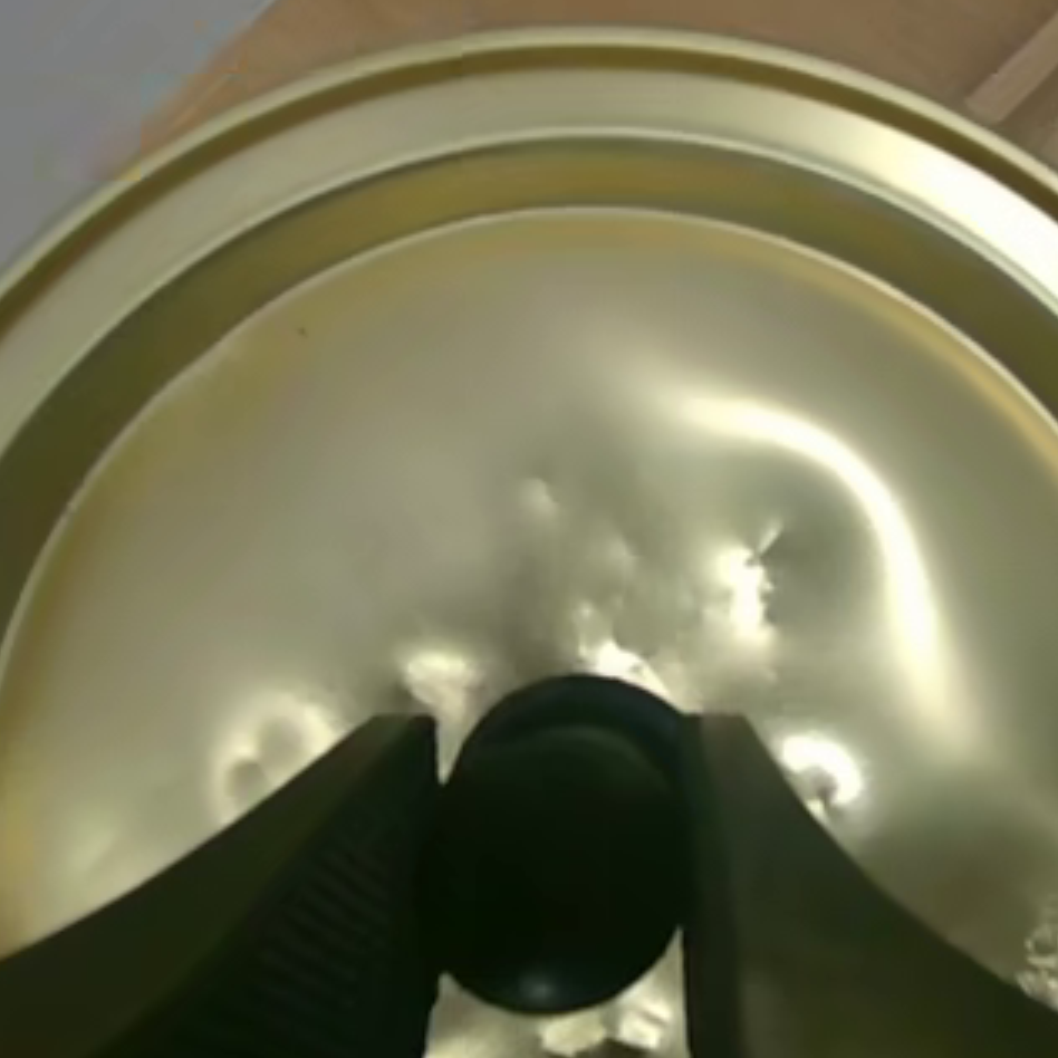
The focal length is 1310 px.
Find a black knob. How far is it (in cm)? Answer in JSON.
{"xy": [560, 845], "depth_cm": 11.6}
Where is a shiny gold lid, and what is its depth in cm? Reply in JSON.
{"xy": [711, 416], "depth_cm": 14.8}
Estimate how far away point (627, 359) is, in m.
0.148
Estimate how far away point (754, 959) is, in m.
0.072
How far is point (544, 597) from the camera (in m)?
0.147
